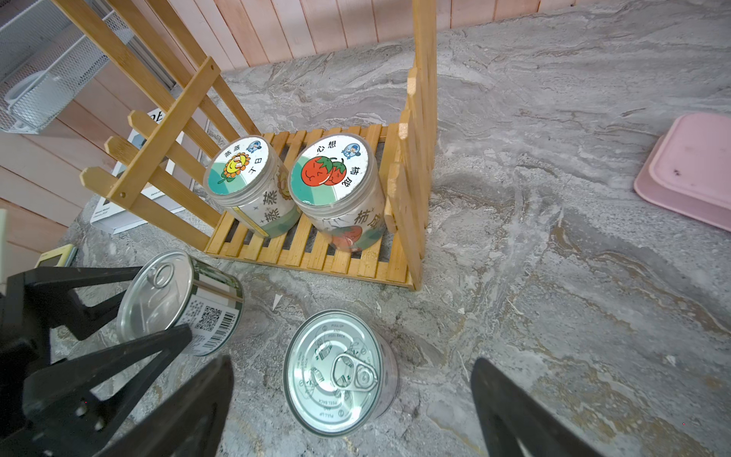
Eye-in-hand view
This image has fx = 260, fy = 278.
How wide is the tomato lid located at (331, 167), for grasping purposes in cm? Roughly is fine. Digits only.
Answer:
8
How distant is the tomato lid located at (331, 167) from the sunflower lid located at (237, 165) in cm? Roughly is fine. Digits only.
Answer:
11
Can you tell how far the sunflower lid located at (237, 165) is from the camera in cm? Roughly is fine. Digits only.
Answer:
28
